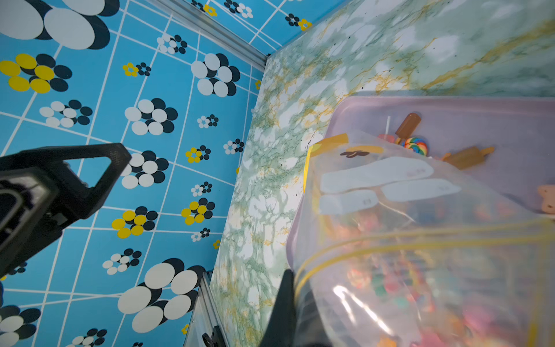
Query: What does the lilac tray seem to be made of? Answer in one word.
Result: Plastic
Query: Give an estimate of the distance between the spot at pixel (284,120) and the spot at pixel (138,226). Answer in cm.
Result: 50.8 centimetres
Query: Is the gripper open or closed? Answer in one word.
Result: Open
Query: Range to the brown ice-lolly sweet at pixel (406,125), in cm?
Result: 22.2 centimetres
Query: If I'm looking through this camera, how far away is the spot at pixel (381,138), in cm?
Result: 24.0 centimetres
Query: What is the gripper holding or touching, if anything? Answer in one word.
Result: Bag
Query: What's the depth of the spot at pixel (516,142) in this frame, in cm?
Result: 15.4 centimetres
